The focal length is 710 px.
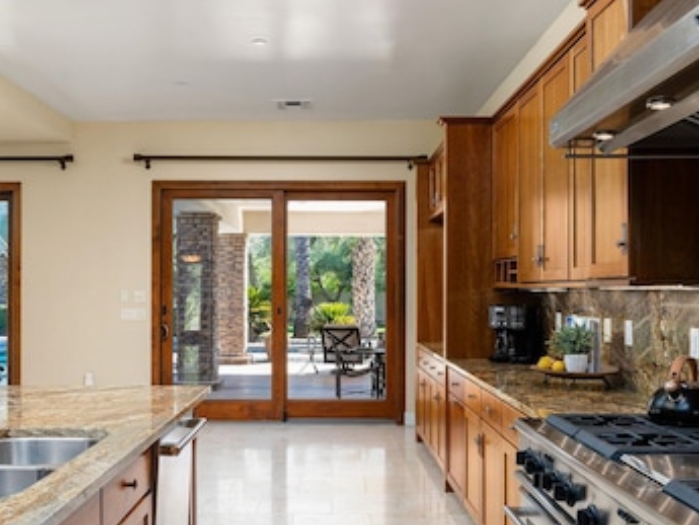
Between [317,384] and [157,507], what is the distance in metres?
4.68

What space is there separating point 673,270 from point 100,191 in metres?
5.71

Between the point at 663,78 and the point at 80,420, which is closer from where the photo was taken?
the point at 663,78

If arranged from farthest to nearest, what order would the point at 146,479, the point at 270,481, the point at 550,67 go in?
the point at 270,481 > the point at 550,67 > the point at 146,479

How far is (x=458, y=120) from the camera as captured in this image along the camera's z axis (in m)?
4.91

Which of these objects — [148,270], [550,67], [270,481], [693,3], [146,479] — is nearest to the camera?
[693,3]

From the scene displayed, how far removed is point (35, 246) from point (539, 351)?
4.93 metres

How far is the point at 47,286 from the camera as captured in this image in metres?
6.92

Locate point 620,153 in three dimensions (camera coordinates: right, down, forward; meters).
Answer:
(0.98, -0.39, 2.62)

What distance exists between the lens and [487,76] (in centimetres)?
549

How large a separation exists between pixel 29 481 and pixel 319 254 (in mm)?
5205

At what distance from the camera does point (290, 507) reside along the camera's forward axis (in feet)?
14.1

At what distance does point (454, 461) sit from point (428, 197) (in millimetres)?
2772

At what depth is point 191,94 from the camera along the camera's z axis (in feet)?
19.6

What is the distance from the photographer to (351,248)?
7086 millimetres

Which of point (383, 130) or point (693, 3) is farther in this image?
point (383, 130)

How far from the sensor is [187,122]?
695 cm

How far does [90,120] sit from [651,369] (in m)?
5.66

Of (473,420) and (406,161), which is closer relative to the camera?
(473,420)

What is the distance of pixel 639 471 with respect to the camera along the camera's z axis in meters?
1.76

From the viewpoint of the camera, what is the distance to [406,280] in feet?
22.9

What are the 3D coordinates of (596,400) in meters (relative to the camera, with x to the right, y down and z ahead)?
(1.01, 0.57, 2.94)

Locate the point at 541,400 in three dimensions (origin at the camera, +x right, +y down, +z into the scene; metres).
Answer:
(0.78, 0.56, 2.91)
